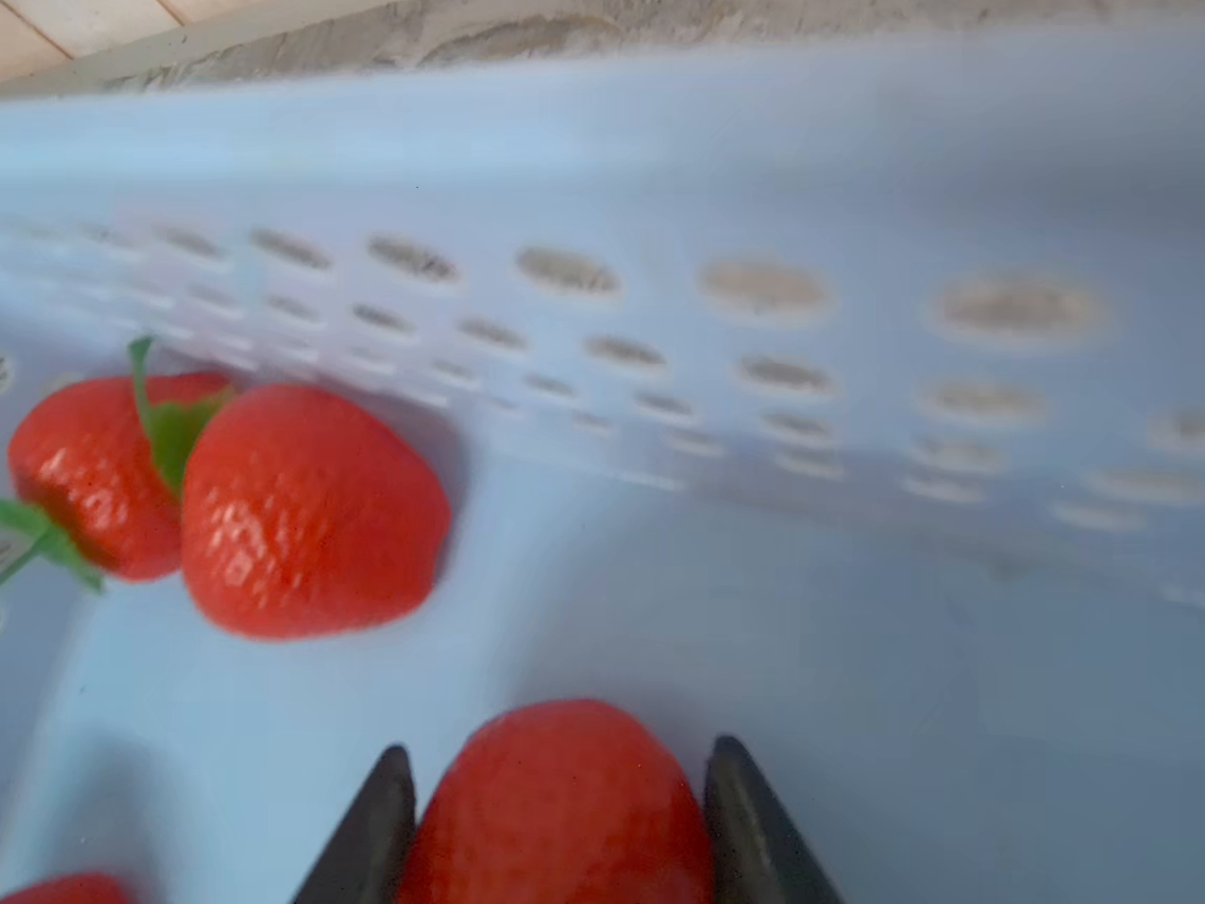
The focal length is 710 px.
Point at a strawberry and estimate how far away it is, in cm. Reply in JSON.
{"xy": [560, 857], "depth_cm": 7.5}
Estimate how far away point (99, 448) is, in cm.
11.9
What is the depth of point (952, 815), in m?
0.09
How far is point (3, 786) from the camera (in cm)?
13.8
